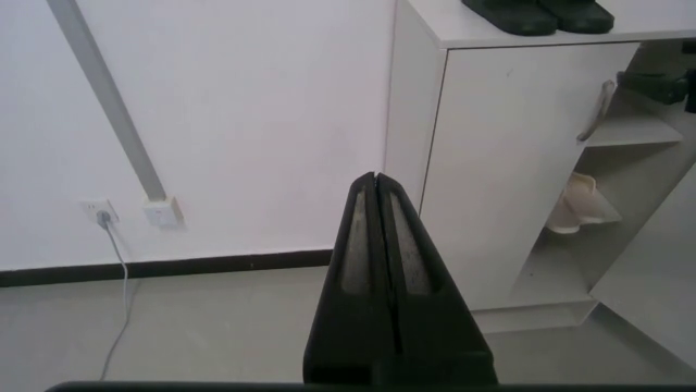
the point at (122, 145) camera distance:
670mm
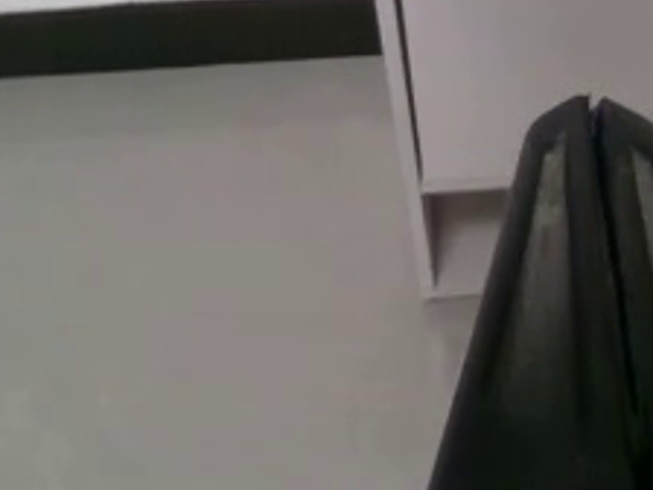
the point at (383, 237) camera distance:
665mm
